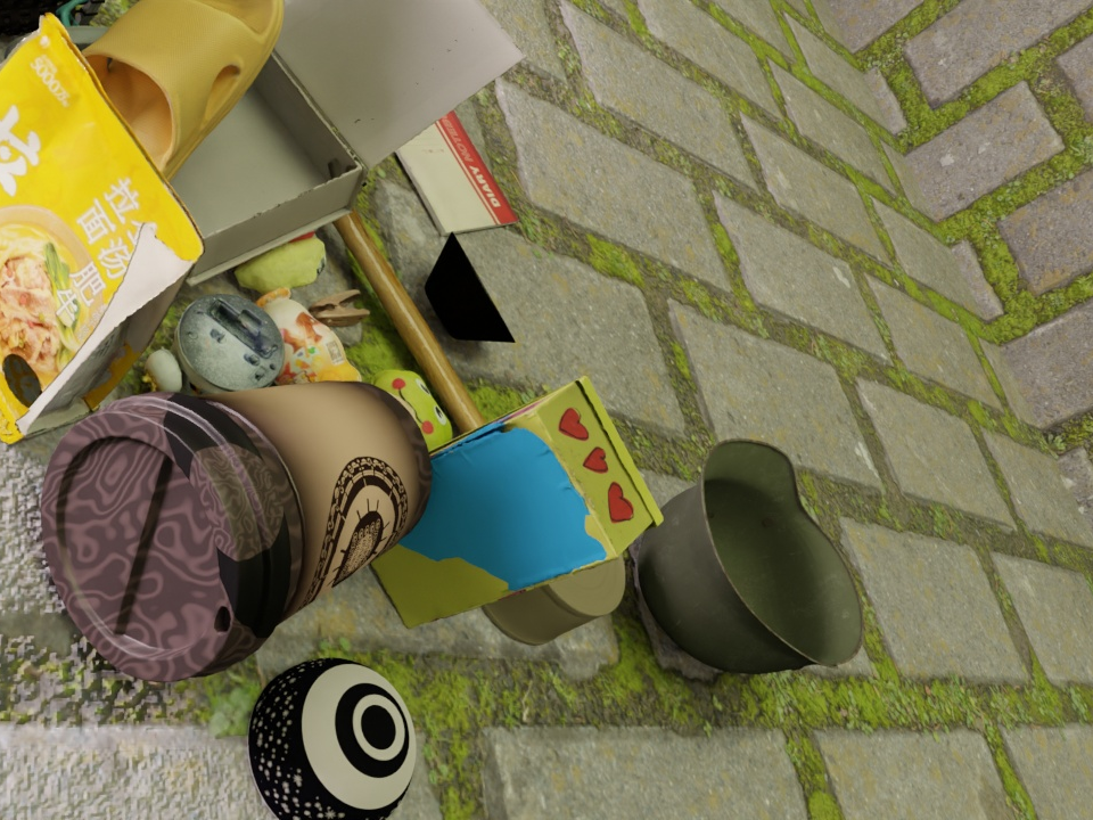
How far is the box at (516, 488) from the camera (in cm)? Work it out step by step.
Opposite edges: (377, 579), (629, 454)
Actual size across the line of sight: about 21.0 cm
Apparent size = sqrt((629 - 377)^2 + (579 - 454)^2) = 281 px
Focal length: about 1040 px
Distance = focal length * actual size / apparent size = 1040 * 21.0 / 281 = 77.7 cm
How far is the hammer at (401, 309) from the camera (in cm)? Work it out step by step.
Opposite edges: (344, 215), (474, 430)
Actual size across the line of sight: about 23.3 cm
Apparent size = sqrt((474 - 344)^2 + (430 - 215)^2) = 251 px
Distance = focal length * actual size / apparent size = 1040 * 23.3 / 251 = 96.5 cm
